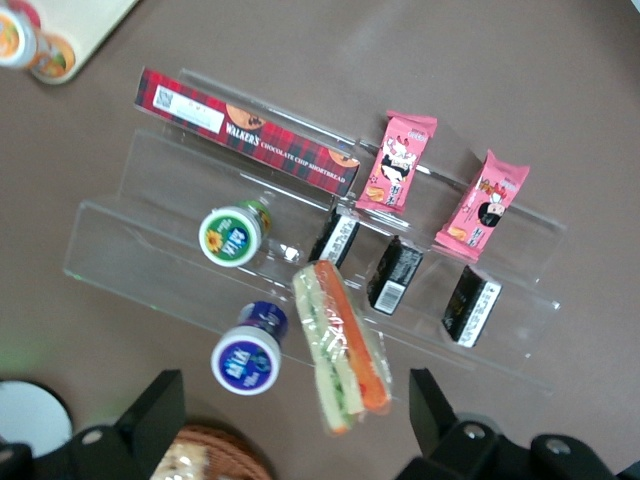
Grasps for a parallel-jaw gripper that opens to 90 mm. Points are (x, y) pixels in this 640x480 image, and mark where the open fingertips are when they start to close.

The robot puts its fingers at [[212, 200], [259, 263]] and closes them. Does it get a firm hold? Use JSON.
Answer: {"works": true}

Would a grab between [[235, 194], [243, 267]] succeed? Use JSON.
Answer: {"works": true}

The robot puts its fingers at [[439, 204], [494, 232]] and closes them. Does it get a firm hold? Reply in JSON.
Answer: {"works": true}

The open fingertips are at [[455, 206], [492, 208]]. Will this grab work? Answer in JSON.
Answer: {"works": false, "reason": "too_narrow"}

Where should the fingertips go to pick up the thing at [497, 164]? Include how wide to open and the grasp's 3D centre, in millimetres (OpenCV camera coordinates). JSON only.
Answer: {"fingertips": [[438, 204], [509, 209]], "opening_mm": 88, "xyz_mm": [184, -41, 473]}

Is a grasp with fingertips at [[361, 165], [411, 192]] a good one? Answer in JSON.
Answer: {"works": false, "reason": "blocked"}

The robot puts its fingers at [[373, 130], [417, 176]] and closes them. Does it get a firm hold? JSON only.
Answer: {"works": true}

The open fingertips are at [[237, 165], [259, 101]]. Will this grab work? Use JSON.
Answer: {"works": true}

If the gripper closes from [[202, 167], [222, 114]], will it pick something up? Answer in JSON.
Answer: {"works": false, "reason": "finger_hits_object"}

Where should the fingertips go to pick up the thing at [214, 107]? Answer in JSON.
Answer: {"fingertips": [[243, 162], [263, 108]]}

